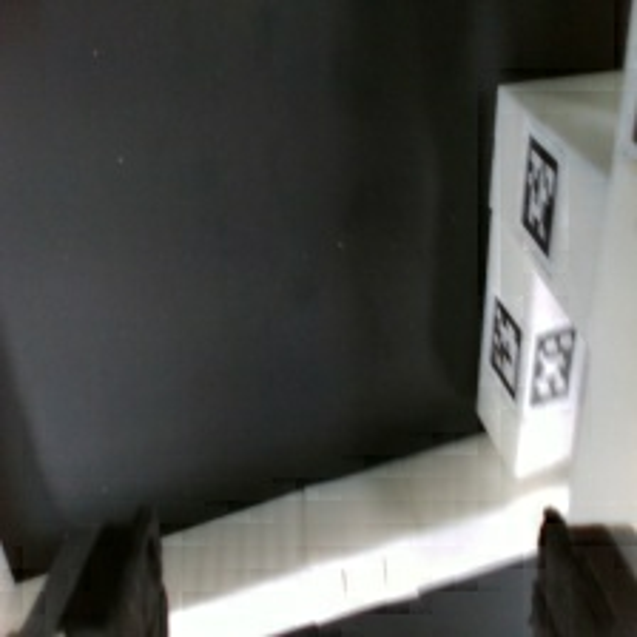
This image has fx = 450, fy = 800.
The depth of the spot at (58,442) is 215 millimetres.
The camera's distance to the spot at (66,160) comes out to 181 millimetres.
Measured point to point, the blurred white strip at pixel (342,527) and the spot at (58,442) are 138 millimetres apart.
The estimated distance from the spot at (66,160) to the spot at (450,433) is 191 millimetres.
In camera coordinates, the spot at (450,433) has a depth of 235 millimetres.
As the crow flies, the spot at (172,482) to the spot at (459,459) is 146 millimetres.
The blurred white strip at pixel (342,527) is at a depth of 222 millimetres.
